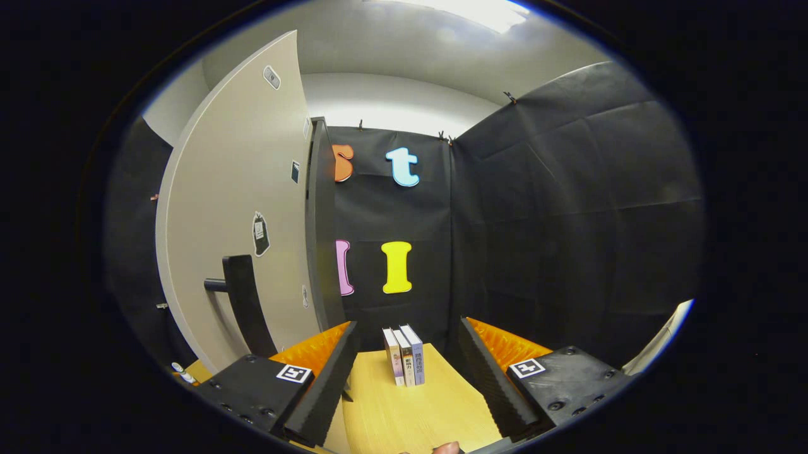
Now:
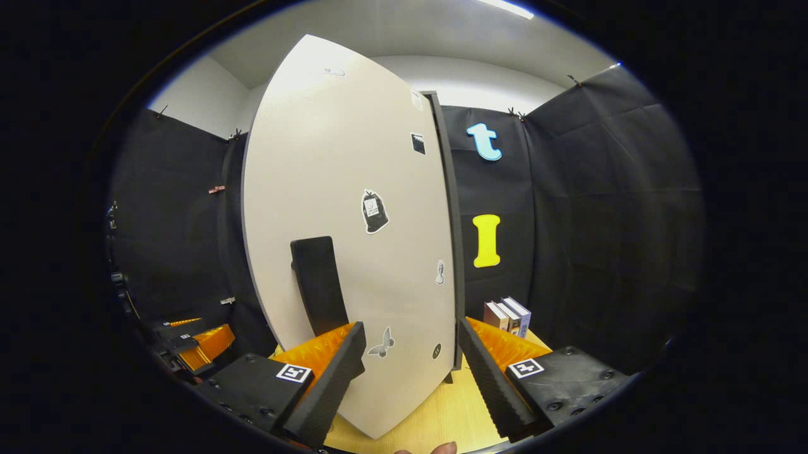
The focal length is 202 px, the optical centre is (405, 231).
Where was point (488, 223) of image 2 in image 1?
[398, 250]
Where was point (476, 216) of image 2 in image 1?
[385, 243]
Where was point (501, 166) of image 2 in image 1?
[419, 192]
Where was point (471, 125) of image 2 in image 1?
[391, 150]
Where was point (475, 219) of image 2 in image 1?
[383, 246]
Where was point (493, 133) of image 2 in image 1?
[414, 158]
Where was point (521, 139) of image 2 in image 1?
[446, 164]
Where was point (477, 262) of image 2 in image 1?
[386, 288]
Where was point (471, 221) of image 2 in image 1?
[379, 248]
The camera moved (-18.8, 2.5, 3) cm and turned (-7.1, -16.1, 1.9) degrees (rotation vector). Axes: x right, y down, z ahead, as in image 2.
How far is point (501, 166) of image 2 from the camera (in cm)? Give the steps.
Match in image 1: (419, 192)
Lens distortion: too large to triangulate
Estimated depth ≈ 106.7 cm
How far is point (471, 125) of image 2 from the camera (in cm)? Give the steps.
Match in image 1: (391, 150)
Lens distortion: too large to triangulate
Estimated depth ≈ 104.8 cm
